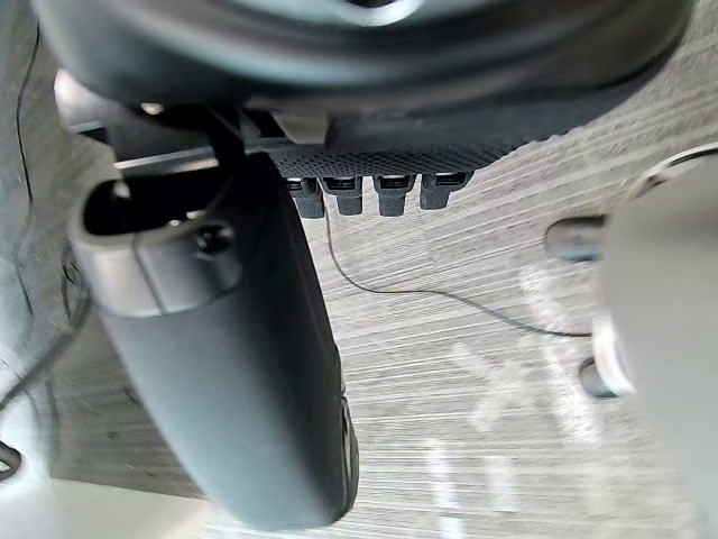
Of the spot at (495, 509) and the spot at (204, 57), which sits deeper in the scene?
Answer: When the spot at (495, 509) and the spot at (204, 57) are compared by camera distance, the farther is the spot at (495, 509).
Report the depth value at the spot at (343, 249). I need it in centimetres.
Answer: The spot at (343, 249) is at a depth of 80.3 cm.
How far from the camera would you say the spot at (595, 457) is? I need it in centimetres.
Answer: In camera coordinates, the spot at (595, 457) has a depth of 62.3 cm.
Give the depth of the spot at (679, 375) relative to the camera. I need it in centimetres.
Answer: The depth of the spot at (679, 375) is 19.6 cm.
